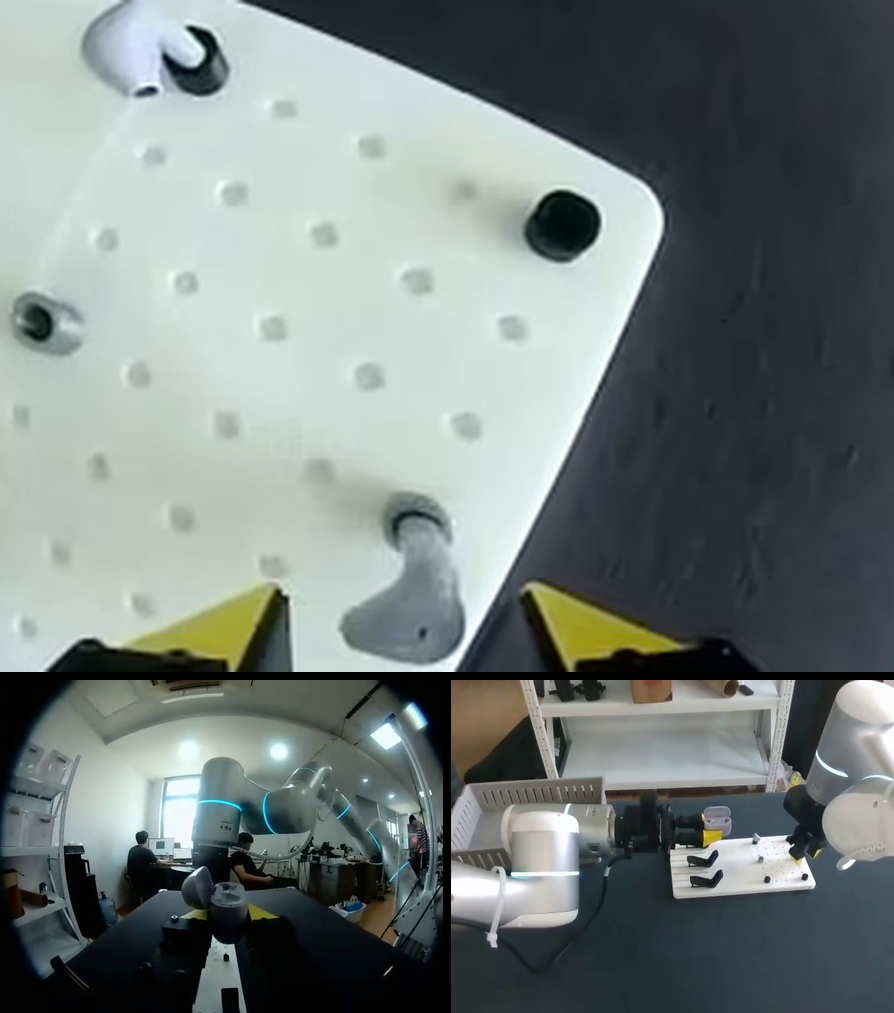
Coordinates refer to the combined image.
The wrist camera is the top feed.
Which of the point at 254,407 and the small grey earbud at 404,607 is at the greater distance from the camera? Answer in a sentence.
Between the point at 254,407 and the small grey earbud at 404,607, the more distant from the lens is the point at 254,407.

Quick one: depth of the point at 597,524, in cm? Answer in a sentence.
The camera sees the point at 597,524 at a depth of 13.7 centimetres.

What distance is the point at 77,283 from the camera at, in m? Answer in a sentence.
From the lens, the point at 77,283 is about 0.129 metres away.

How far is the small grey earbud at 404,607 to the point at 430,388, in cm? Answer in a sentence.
The direct distance between the small grey earbud at 404,607 and the point at 430,388 works out to 4.7 centimetres.

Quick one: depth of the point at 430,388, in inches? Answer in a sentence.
The distance from the camera to the point at 430,388 is 5.2 inches.

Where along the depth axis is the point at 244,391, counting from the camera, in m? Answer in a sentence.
Measured from the camera, the point at 244,391 is 0.129 metres away.

